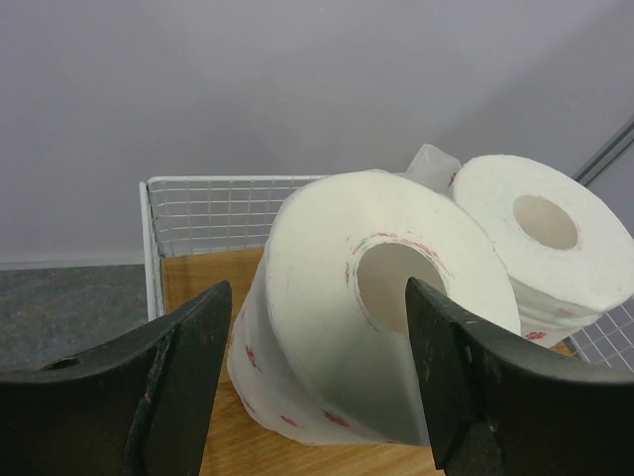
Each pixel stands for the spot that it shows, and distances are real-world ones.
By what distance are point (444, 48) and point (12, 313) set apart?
2.522 ft

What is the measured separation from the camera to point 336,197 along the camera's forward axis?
0.156 meters

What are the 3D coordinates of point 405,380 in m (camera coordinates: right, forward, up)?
(0.028, 0.130, -0.047)

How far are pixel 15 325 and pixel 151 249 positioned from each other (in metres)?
0.568

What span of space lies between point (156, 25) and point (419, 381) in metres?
0.466

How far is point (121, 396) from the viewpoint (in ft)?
0.219

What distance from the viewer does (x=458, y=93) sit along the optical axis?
59.6 cm

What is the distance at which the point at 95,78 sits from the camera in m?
0.457

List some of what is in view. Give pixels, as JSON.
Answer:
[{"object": "board", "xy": [197, 284]}]

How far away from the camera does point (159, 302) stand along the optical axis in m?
0.210

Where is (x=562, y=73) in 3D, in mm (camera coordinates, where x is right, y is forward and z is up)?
(379, 607, 262)

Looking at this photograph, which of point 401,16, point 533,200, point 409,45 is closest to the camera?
point 533,200

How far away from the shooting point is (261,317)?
13.8 cm

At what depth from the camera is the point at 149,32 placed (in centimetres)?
43.0

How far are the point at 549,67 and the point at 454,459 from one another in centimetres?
67.1

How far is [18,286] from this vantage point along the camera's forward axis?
2.097ft

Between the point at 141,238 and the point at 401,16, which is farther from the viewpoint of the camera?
the point at 141,238

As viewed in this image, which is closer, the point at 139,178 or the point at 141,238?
the point at 139,178
